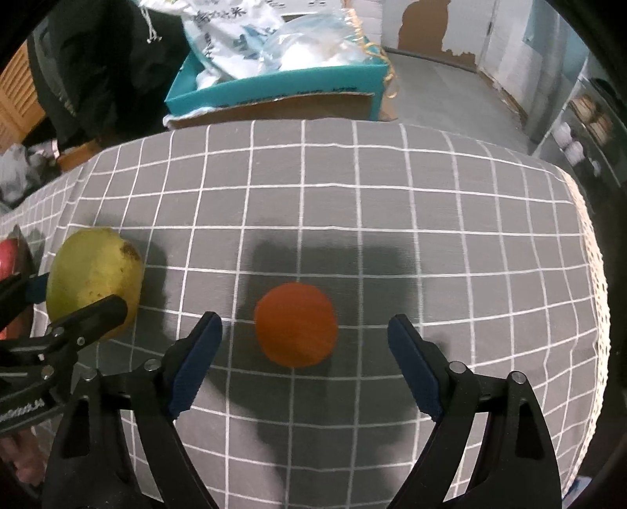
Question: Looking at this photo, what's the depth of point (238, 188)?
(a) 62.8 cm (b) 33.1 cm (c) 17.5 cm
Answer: c

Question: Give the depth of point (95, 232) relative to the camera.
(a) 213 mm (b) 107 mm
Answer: b

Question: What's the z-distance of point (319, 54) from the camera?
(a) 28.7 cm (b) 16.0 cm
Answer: a

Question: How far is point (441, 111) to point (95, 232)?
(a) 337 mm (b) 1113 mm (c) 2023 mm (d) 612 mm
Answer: b

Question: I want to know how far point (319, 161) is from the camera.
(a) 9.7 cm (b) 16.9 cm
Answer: b

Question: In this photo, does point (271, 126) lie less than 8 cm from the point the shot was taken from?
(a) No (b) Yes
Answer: a

